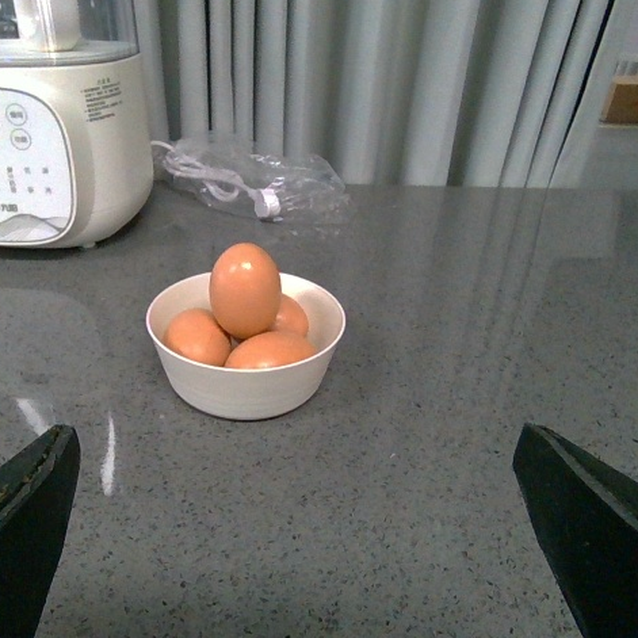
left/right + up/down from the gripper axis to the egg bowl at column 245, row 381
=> Left by 0.6 cm / down by 9.6 cm.
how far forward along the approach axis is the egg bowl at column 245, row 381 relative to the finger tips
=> About 14.8 cm.
